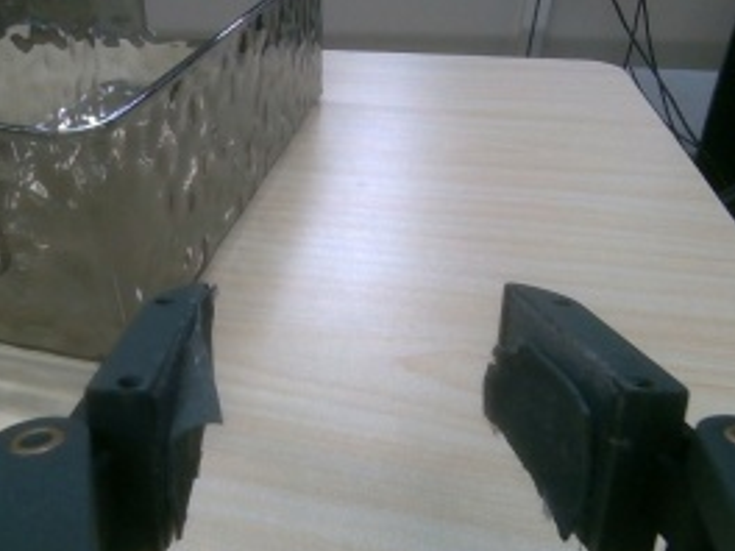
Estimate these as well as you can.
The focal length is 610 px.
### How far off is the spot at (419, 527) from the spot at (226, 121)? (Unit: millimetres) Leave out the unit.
180

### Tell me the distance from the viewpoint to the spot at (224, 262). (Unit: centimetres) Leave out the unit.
28.7

